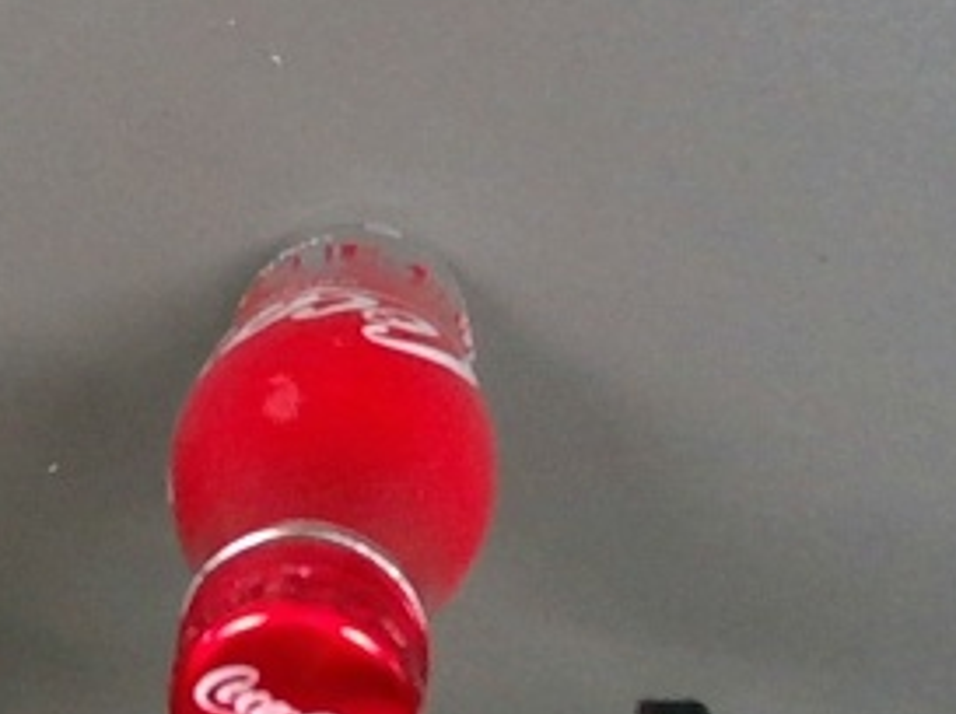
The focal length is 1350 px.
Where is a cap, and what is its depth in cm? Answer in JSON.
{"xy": [295, 684], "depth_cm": 14.1}
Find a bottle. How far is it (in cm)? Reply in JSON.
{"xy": [337, 439], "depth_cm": 18.9}
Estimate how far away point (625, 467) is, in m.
0.32
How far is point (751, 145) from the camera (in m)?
0.31
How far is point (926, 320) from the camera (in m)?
0.32
